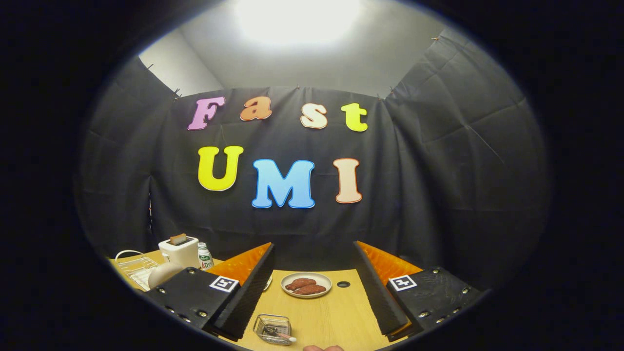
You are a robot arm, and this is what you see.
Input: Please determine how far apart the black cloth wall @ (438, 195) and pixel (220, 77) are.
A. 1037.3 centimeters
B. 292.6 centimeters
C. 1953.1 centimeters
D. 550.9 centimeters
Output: B
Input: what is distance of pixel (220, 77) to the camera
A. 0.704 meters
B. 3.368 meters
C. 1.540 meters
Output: C
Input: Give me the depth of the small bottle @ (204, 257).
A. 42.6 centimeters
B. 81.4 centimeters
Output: A
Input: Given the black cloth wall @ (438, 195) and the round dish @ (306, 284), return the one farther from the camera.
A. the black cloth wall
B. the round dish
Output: A
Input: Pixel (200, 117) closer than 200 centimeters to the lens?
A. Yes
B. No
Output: A
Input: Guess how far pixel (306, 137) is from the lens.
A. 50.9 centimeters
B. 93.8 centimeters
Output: B
